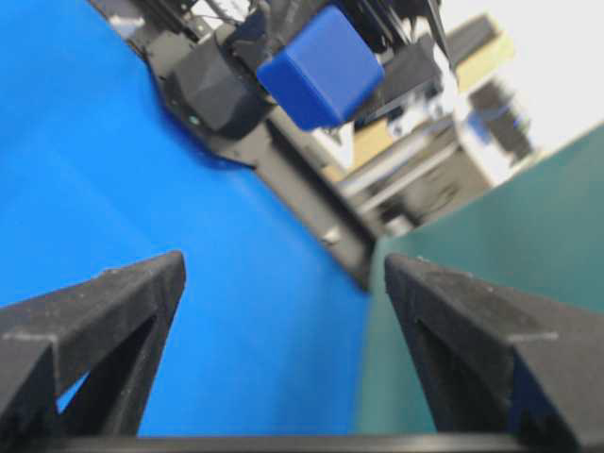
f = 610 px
the blue block at column 326, row 73, width
A rough figure will do. Reply in plain English.
Answer:
Something like 5 cm.
If I'm looking through this camera, how far away is the blue block at column 326, row 73? A rough figure will do. Reply in plain English.
Answer:
About 28 cm from the camera.
